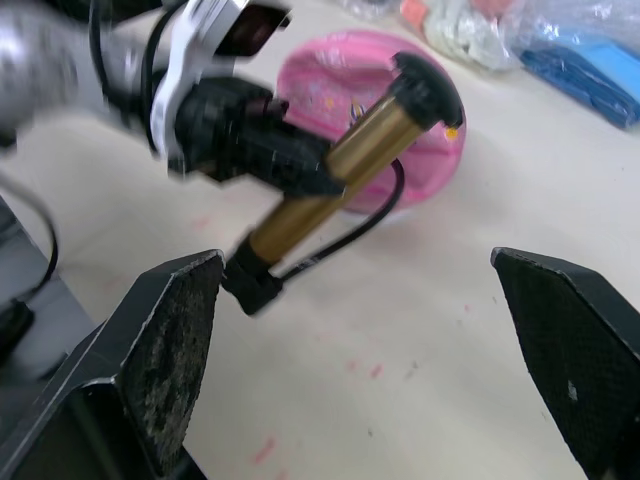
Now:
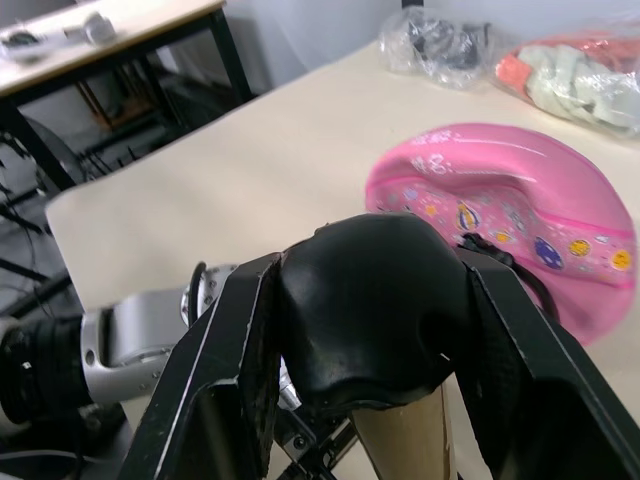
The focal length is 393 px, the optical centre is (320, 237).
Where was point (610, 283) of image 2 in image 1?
[443, 151]
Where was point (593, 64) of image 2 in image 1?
[474, 13]
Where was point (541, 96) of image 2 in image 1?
[433, 35]
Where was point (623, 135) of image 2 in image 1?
[486, 72]
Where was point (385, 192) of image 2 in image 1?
[294, 85]
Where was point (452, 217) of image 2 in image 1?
[346, 110]
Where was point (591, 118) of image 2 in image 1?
[467, 58]
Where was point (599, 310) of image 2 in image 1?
[437, 173]
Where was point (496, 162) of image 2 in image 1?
[377, 58]
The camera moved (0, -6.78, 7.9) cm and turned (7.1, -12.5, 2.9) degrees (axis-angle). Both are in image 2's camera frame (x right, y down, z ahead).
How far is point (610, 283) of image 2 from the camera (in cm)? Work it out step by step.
Same point in image 1: (443, 151)
Lens distortion: small
Corrected for the turn = (443, 151) rotated by (-7.1, 12.5, -2.9) degrees = (538, 186)
Parallax in y = 186 - 283 = -97 px
Pixels from centre = 186 - 237 = -51 px
Depth = (focal length * move down - pixels from centre * move ahead) / parallax = (393 * (-6.78) - (-51) * 7.9) / (-97) = (-2664.54 - (-402.9)) / (-97) = -2261.64 / (-97) = 23.3 cm
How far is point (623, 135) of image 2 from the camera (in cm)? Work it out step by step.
Same point in image 1: (486, 72)
Lens distortion: small
Corrected for the turn = (486, 72) rotated by (-7.1, 12.5, -2.9) degrees = (579, 100)
Parallax in x = 579 - 623 = -44 px
Pixels from centre = 579 - 320 = 259 px
Depth = (focal length * move right - pixels from centre * move ahead) / parallax = (393 * 0 - 259 * 7.9) / (-44) = (0 - 2046.1) / (-44) = -2046.1 / (-44) = 46.5 cm
